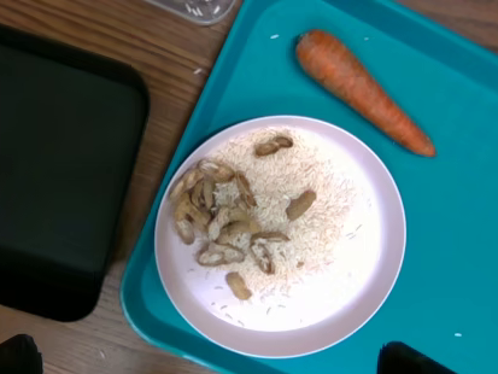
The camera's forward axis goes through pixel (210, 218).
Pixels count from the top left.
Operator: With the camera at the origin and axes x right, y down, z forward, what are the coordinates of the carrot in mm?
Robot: (80, -102, 259)
